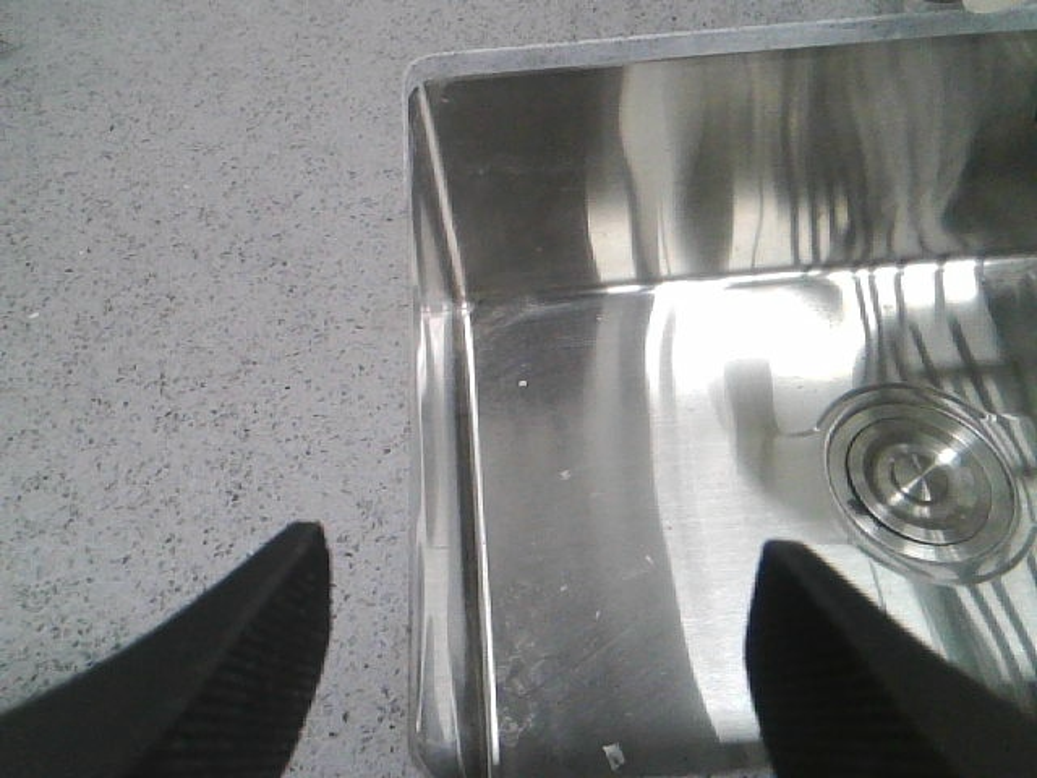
depth of the drain (millimeters): 499
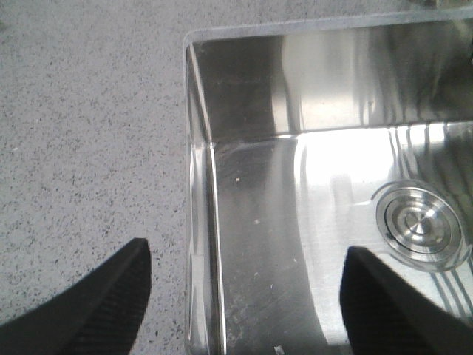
depth of the drain (millimeters): 497
